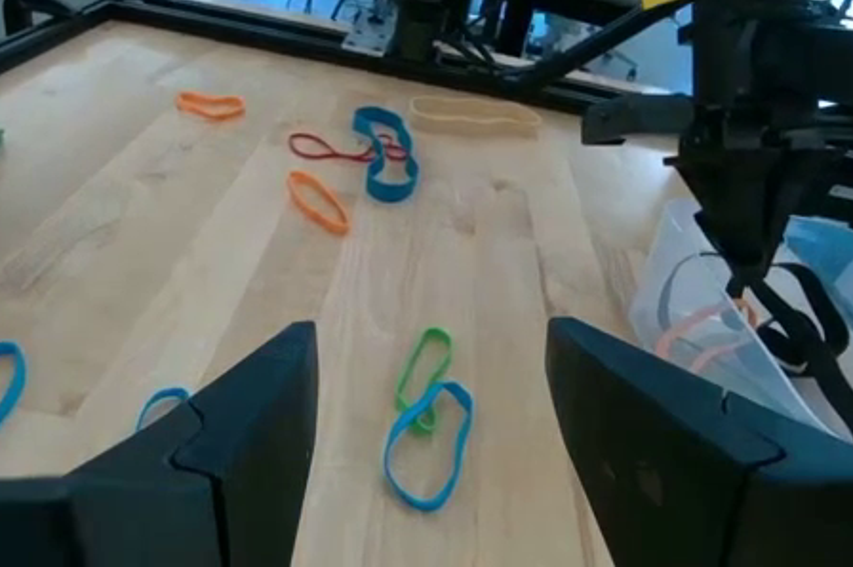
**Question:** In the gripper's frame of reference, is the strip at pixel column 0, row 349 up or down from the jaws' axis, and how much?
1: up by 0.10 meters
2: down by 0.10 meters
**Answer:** 2

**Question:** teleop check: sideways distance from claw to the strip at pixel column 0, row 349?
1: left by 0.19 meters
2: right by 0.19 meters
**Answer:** 1

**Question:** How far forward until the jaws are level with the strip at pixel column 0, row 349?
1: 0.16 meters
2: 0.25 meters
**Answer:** 1

